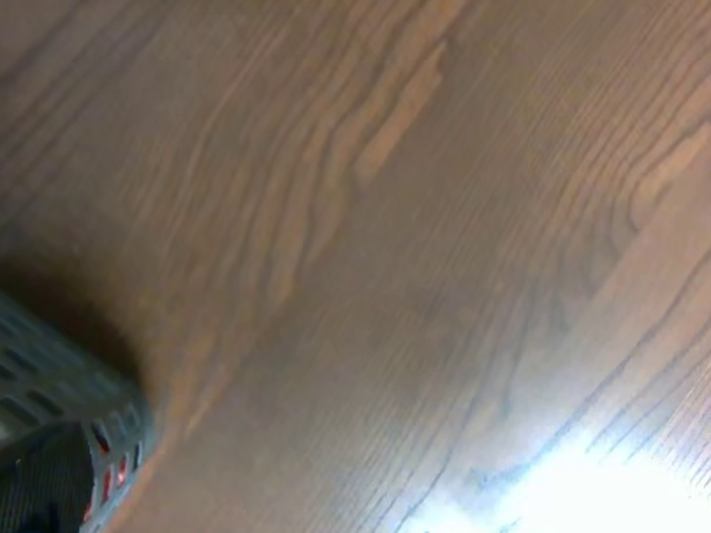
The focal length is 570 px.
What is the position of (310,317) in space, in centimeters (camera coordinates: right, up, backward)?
(-3.1, -3.7, -42.0)

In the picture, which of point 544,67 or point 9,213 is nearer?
point 544,67

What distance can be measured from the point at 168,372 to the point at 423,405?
18.7 cm

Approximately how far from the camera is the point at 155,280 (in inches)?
16.98

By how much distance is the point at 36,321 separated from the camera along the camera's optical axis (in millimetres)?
414

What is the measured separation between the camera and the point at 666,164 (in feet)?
1.293

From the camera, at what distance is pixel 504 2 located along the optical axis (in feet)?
1.328

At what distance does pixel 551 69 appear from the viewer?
0.402 m

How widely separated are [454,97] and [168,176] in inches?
8.53

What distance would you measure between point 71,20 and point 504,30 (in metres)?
0.318

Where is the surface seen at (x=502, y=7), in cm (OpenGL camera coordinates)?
(10.8, 18.9, -40.5)

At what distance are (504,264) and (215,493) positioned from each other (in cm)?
26.8

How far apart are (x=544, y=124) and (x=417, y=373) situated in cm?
20.3

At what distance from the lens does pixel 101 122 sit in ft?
1.426

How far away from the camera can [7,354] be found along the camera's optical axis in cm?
34.2

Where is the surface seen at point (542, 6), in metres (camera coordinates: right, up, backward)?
(0.137, 0.190, -0.402)

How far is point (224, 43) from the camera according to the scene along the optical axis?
0.425m

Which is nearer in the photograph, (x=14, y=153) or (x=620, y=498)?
(x=620, y=498)

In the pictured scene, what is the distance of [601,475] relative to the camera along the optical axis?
400 millimetres

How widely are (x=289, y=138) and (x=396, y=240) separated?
0.108m
